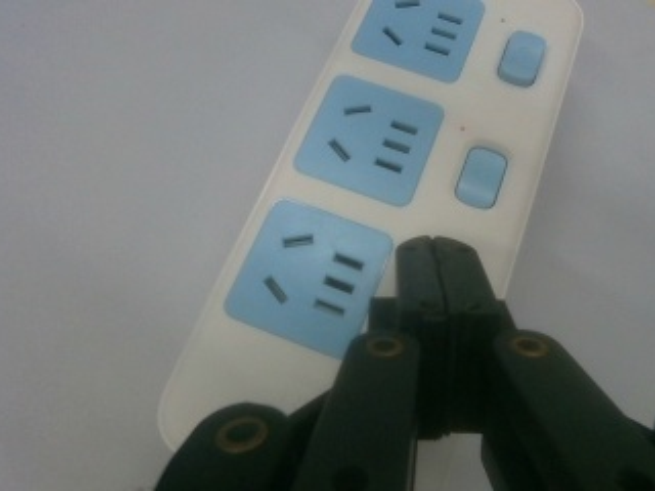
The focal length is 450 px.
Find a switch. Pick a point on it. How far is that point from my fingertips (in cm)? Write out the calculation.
Where the fingertips would meet: at (427, 271), depth ≈ 11.2 cm
Switch: at (482, 179), depth ≈ 12.4 cm
Ahead = object depth - fingertip depth = 12.4 - 11.2 = 1.2 cm
Right of the fingertips ≈ 1.6 cm
Down from the fingertips ≈ -2.5 cm
Distance = √(ahead² + right² + down²) = √(1.2² + 1.6² + (-2.5)²) = 3.2 cm
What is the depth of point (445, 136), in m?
0.13
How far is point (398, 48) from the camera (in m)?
0.14
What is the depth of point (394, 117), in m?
0.13
